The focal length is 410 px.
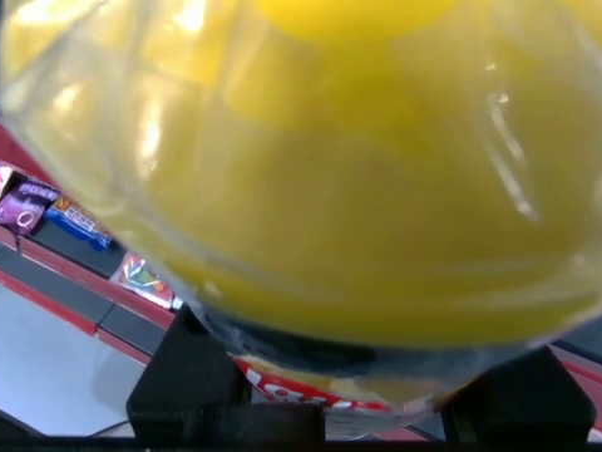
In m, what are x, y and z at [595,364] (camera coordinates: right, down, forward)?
(0.164, 0.077, 0.229)

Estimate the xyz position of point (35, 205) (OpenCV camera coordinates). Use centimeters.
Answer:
(-52.4, -4.1, 81.0)

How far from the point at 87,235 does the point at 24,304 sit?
68.7 cm

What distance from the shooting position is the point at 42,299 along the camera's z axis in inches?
45.94

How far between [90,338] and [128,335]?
6.12 inches

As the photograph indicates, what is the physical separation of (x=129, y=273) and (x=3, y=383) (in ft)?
2.454

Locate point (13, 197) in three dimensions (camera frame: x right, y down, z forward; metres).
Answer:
(-0.581, -0.057, 0.826)

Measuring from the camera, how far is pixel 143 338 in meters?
1.093

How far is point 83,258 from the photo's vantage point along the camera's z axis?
2.471ft

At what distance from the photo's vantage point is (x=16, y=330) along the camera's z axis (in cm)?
120.1

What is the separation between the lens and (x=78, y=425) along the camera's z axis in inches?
42.17

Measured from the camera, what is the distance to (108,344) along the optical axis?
114.0cm

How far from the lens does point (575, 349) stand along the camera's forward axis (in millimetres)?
233

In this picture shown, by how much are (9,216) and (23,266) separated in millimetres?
492

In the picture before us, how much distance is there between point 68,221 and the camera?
0.774 metres

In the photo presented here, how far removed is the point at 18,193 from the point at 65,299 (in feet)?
1.401

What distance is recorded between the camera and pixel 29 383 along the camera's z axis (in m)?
1.127
